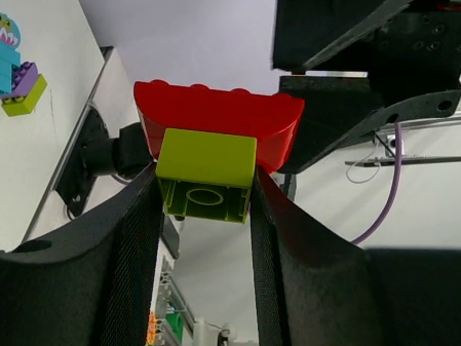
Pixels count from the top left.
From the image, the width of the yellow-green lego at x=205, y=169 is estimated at 0.031 metres.
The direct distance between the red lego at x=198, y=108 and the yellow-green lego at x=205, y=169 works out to 0.025 metres.
